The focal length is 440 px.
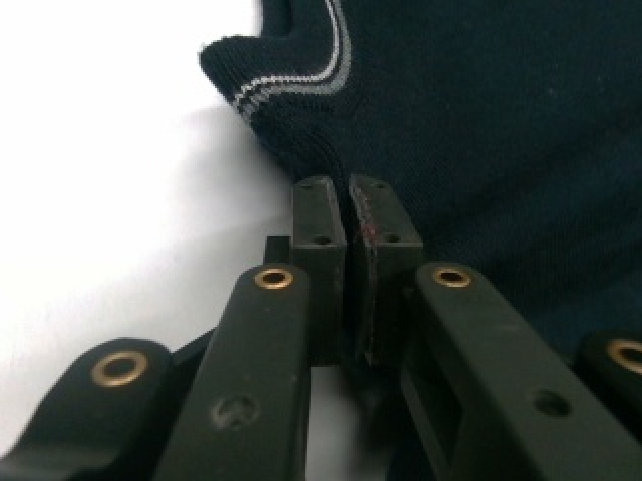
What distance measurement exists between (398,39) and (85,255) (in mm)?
144

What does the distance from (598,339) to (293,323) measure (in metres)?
0.047

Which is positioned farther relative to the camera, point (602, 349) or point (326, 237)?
point (326, 237)

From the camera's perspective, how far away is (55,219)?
0.431ft

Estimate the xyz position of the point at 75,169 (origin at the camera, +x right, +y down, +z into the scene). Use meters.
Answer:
(-0.080, -0.023, 0.140)

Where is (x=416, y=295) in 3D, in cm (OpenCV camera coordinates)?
(1.7, 1.0, 7.9)

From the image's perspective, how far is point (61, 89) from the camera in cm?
15.2

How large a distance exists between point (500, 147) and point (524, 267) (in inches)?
2.04

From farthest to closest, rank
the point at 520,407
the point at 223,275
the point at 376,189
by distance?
the point at 223,275
the point at 376,189
the point at 520,407

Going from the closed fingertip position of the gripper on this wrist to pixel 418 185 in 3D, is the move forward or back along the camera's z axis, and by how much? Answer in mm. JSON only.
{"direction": "forward", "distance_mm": 42}

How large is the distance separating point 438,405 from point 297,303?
0.032m

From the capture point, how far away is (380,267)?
3.46 inches

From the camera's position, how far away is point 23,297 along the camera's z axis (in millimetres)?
120

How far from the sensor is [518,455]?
1.88 inches

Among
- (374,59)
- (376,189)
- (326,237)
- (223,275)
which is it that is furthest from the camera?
(374,59)

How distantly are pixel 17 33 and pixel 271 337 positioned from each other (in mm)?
170

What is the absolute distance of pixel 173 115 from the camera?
15.7 centimetres

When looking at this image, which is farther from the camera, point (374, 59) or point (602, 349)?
point (374, 59)

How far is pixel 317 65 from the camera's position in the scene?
15.5cm

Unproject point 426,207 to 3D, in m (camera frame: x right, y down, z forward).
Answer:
(0.035, -0.011, 0.146)

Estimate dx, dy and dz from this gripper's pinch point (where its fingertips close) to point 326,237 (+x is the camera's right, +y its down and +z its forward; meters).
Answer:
(-0.002, 0.004, -0.019)

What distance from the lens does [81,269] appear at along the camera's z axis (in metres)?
0.127

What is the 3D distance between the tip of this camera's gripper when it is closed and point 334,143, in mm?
39

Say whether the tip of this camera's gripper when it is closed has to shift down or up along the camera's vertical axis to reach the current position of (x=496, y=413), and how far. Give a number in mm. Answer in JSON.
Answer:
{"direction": "down", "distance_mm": 25}

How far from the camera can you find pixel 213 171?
0.493ft
